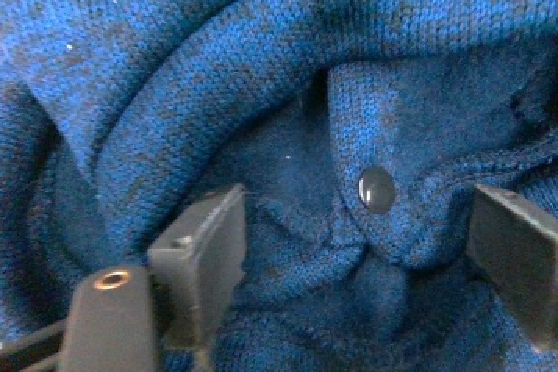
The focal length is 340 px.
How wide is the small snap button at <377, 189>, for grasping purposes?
Looks like 1.1 cm.
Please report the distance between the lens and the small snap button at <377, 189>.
Depth: 9.6 cm.
